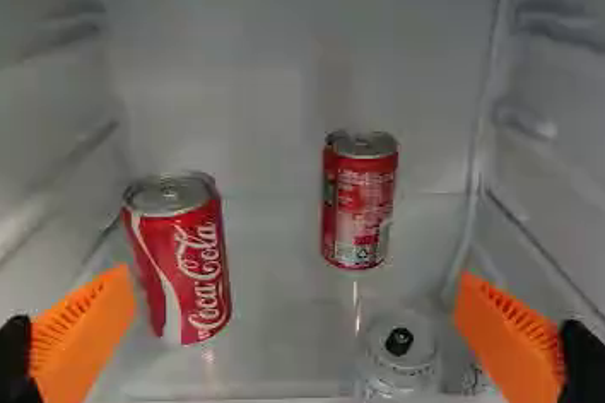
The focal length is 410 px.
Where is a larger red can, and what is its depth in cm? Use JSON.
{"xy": [178, 262], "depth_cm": 23.9}
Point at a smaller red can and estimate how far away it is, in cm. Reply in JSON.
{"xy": [361, 200], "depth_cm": 30.1}
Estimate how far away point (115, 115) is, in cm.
39.1
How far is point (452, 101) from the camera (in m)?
0.416
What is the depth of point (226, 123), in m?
0.417
